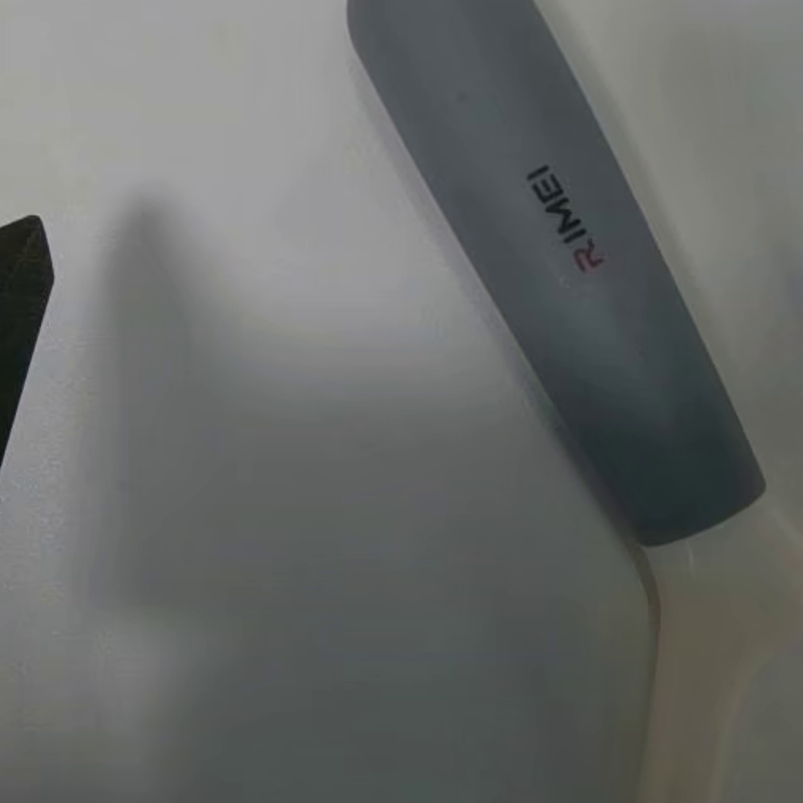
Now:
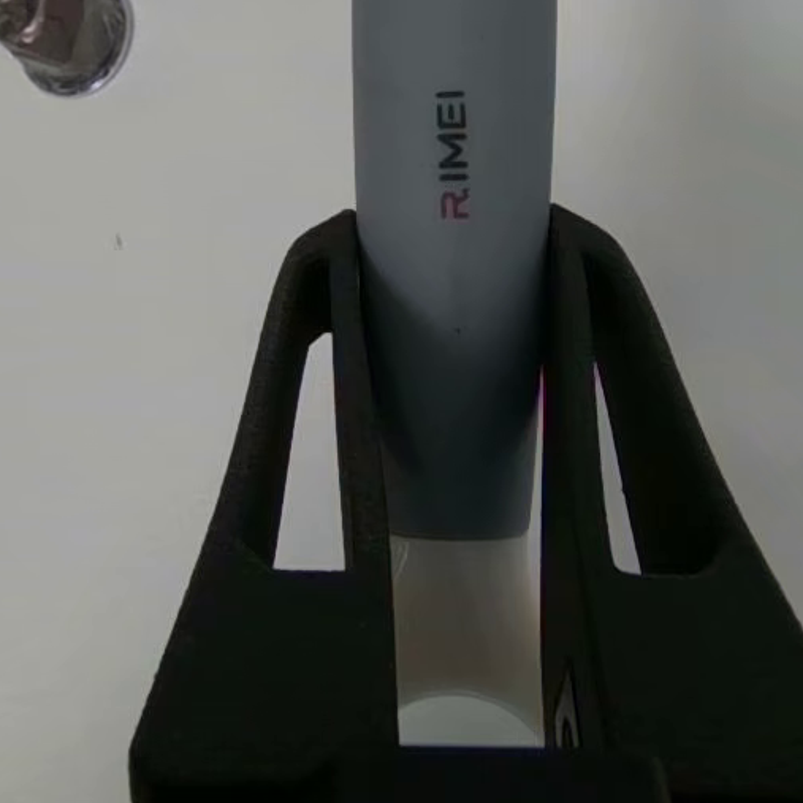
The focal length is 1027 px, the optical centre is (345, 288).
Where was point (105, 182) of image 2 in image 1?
out of view
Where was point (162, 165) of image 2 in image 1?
out of view
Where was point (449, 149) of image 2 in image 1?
moved
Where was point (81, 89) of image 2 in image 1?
out of view
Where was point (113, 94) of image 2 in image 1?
out of view
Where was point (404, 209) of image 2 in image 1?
moved
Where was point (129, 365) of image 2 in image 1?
out of view
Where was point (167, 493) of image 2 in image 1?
out of view
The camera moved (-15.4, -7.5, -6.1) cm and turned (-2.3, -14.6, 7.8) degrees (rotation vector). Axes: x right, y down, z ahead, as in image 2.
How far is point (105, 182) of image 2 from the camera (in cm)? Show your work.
Match in image 1: out of view, so can't triangulate
Estimated depth ≈ 33.9 cm
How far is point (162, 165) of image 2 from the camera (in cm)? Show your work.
Match in image 1: out of view, so can't triangulate
Estimated depth ≈ 33.4 cm
